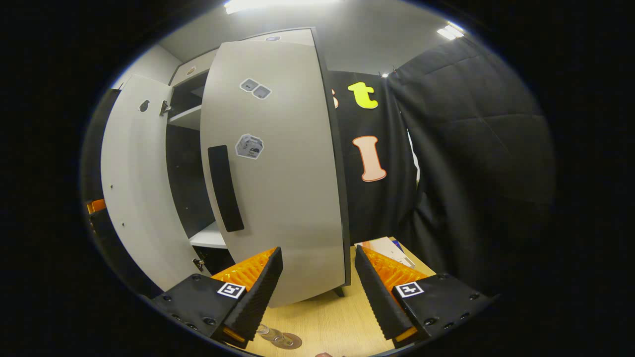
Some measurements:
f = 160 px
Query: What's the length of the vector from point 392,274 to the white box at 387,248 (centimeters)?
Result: Approximately 61.0 centimeters
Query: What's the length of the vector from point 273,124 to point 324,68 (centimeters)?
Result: Approximately 21.1 centimeters
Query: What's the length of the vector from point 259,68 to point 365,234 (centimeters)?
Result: Approximately 102.7 centimeters
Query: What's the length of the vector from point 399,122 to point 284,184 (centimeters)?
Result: Approximately 99.8 centimeters
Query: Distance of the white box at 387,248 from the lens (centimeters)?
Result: Approximately 58.3 centimeters
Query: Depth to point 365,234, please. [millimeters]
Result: Approximately 907 millimeters
